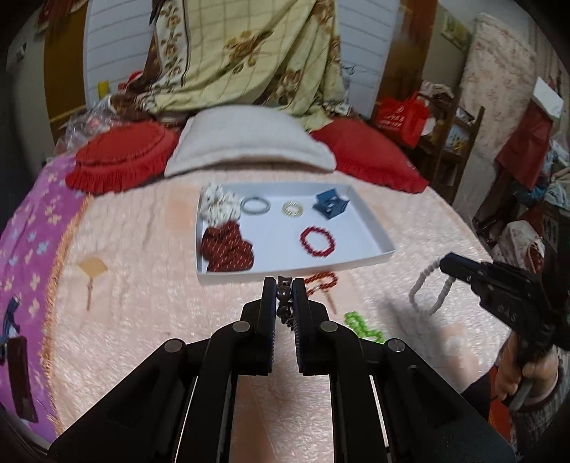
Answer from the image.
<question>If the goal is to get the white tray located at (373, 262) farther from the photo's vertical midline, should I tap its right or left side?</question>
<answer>Left.</answer>
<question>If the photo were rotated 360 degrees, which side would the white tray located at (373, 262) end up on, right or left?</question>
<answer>Right.</answer>
